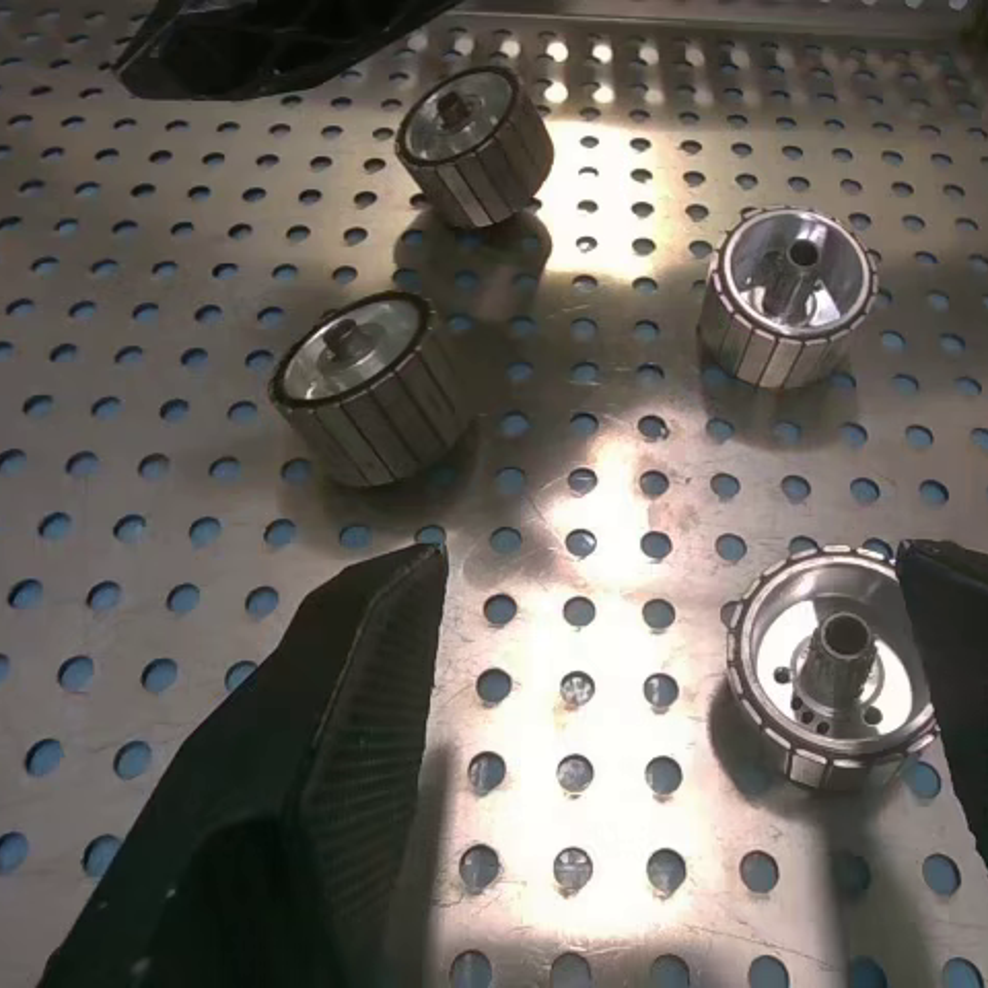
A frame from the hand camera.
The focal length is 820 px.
[request] the metal roller located at 474,145 how wide
I need it in m.
[reply] 0.03
